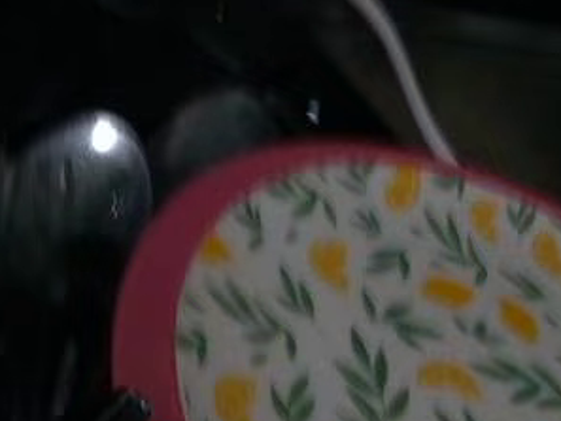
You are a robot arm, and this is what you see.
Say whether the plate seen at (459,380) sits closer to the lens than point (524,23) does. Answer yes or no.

Yes

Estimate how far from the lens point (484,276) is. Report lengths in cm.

About 24.4 centimeters

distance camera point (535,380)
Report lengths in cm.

About 21.0 centimeters

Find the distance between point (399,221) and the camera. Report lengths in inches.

About 9.7 inches

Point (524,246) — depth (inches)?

About 10.3 inches

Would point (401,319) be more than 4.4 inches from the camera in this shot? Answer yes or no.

Yes

